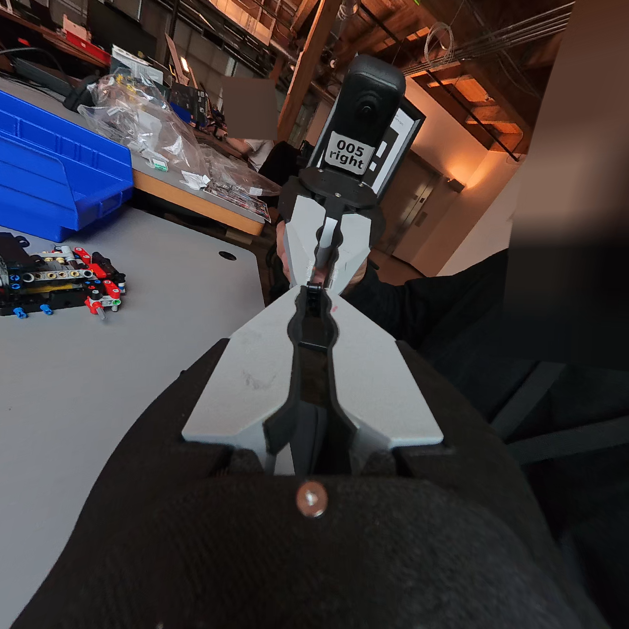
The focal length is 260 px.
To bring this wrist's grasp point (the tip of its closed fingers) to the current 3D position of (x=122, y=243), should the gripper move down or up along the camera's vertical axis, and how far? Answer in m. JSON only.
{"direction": "up", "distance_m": 0.089}

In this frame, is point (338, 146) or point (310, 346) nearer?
point (338, 146)

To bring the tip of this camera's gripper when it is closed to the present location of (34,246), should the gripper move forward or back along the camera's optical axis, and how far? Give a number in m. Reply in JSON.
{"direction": "forward", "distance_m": 0.146}

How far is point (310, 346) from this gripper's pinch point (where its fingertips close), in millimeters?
298

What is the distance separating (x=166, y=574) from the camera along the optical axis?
1.62 inches

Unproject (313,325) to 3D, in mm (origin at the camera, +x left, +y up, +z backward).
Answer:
(2, -21, -485)

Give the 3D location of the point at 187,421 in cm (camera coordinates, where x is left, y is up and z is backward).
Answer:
(3.3, -2.7, -6.8)

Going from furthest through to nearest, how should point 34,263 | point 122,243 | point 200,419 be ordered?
point 122,243
point 34,263
point 200,419

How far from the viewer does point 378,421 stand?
0.223 ft

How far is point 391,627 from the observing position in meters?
0.037

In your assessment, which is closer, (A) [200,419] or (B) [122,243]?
(A) [200,419]

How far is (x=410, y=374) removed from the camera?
8.1 centimetres

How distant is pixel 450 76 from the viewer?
14.095 ft

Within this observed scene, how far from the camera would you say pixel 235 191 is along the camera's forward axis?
0.716 metres

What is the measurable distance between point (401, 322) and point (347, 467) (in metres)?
0.240

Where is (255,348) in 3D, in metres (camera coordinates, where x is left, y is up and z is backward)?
(0.020, -0.012, -0.091)

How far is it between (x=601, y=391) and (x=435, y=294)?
0.233 metres

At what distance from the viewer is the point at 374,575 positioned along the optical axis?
4.1cm

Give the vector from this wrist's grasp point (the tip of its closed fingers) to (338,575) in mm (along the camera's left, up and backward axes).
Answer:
(-4, -56, 111)

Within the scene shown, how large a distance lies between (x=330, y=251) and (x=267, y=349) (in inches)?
6.60

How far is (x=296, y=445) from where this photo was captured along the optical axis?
1.193ft

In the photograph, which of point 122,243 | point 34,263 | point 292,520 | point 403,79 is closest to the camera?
point 292,520

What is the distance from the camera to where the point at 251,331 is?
0.325 ft

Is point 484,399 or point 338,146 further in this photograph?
point 484,399

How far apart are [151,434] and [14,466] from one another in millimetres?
164

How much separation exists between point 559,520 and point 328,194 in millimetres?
296

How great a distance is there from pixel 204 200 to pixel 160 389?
42.9 centimetres
